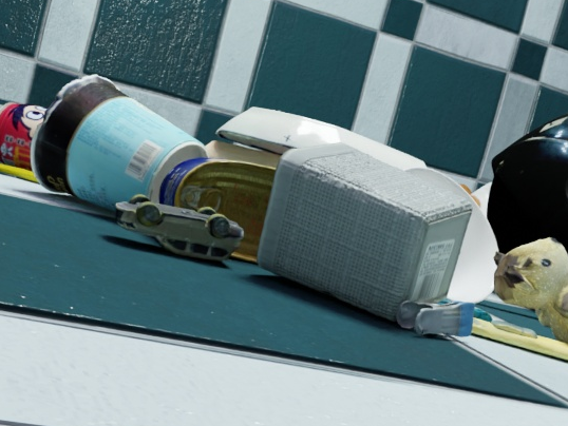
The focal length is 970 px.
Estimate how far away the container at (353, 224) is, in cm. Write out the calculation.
Endpoints: (270, 195), (458, 262)
Physical size ≈ 13.8 cm
Size in pixels = √((458 − 270)² + (262 − 195)²) = 200 px
Depth = focal length × physical size ÷ size in pixels = 970 × 13.8 ÷ 200 = 66.9 cm
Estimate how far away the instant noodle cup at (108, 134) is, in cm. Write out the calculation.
Endpoints: (43, 116), (170, 202)
Physical size ≈ 12.9 cm
Size in pixels = √((170 − 43)² + (202 − 116)²) = 153 px
Depth = focal length × physical size ÷ size in pixels = 970 × 12.9 ÷ 153 = 81.8 cm
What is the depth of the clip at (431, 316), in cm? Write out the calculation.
Endpoints: (396, 318), (473, 319)
Physical size ≈ 5.0 cm
Size in pixels = √((473 − 396)² + (319 − 318)²) = 77 px
Depth = focal length × physical size ÷ size in pixels = 970 × 5.0 ÷ 77 = 63.0 cm
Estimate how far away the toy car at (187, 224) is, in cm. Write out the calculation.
Endpoints: (115, 213), (244, 237)
Physical size ≈ 9.2 cm
Size in pixels = √((244 − 115)² + (237 − 213)²) = 131 px
Depth = focal length × physical size ÷ size in pixels = 970 × 9.2 ÷ 131 = 68.1 cm
